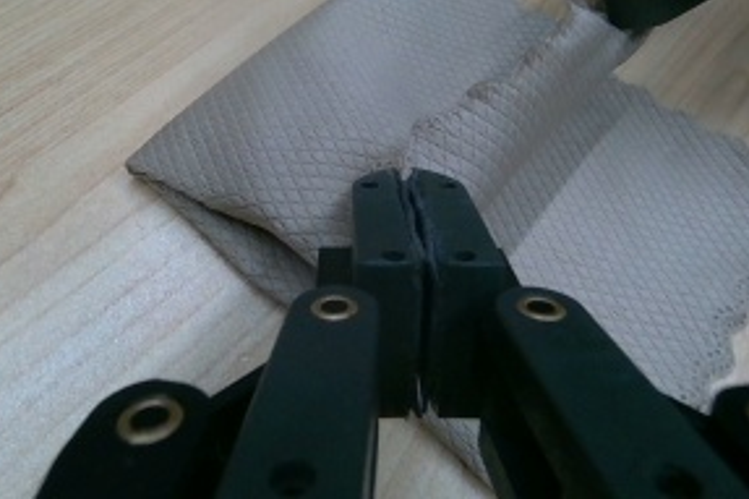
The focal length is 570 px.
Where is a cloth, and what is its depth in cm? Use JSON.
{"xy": [429, 77], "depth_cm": 16.3}
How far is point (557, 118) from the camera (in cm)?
14.1
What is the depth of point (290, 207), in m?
0.11
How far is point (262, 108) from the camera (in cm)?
13.0
